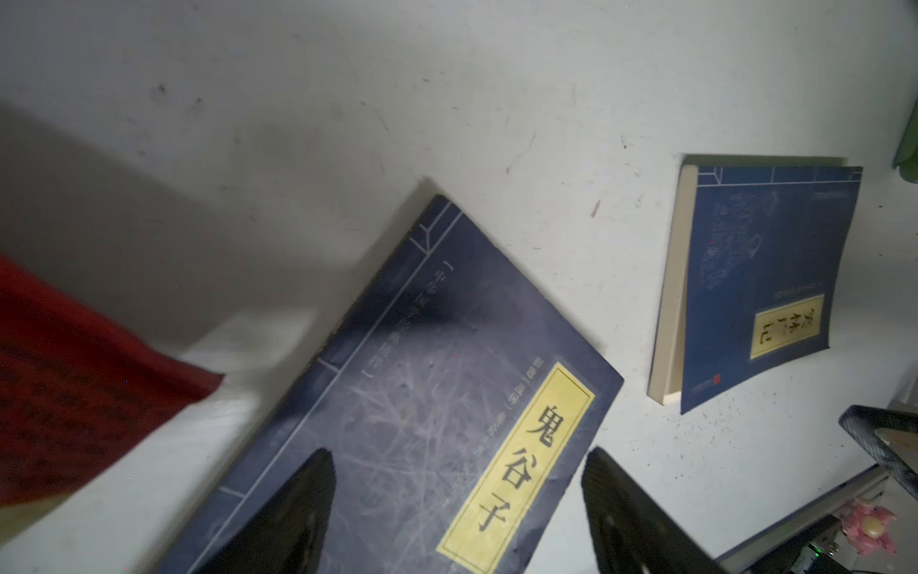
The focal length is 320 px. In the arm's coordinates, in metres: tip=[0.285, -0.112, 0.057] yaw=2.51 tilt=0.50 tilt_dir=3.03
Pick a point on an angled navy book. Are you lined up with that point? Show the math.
Angled navy book: pixel (422, 397)
Spot straight below the gripper: (417, 397)
Offset right in the picture ≈ 0.001 m
Offset up in the picture ≈ 0.000 m
Picture right, in the arm's axes = (cos(yaw), sin(yaw)) = (cos(2.51), sin(2.51)) = (-0.807, 0.590)
Picture up, in the arm's axes = (-sin(yaw), cos(yaw)) = (-0.590, -0.807)
Move = offset right * picture right + offset up * picture up = 0.001 * (-0.807, 0.590) + 0.000 * (-0.590, -0.807) = (-0.001, 0.001) m
Goal = tip + move = (0.285, -0.112) + (-0.001, 0.001) = (0.284, -0.111) m
Distance to move = sqrt((-0.001)^2 + 0.001^2) = 0.001 m
Lined up (within 0.02 m)? 0.001 < 0.02, so yes
